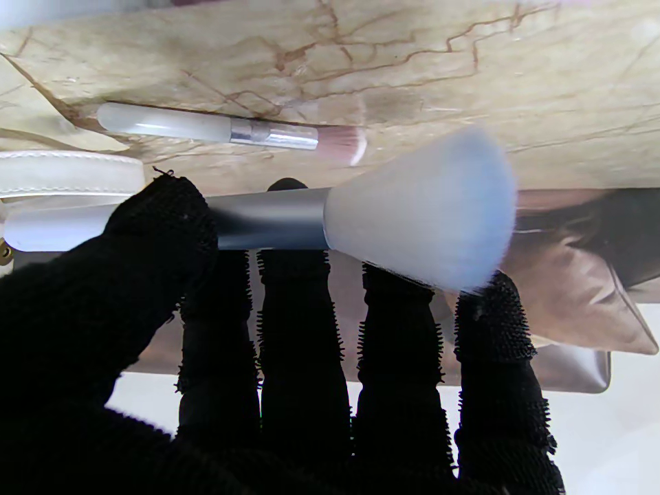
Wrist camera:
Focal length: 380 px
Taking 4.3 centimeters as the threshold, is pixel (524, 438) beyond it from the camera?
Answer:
yes
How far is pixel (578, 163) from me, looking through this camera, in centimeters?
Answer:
28.4 centimeters
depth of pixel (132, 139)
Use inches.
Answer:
7.6 inches
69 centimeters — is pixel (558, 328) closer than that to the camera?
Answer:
yes
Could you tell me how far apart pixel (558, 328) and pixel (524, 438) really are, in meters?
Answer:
0.361 meters
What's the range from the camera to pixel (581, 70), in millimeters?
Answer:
126 millimeters
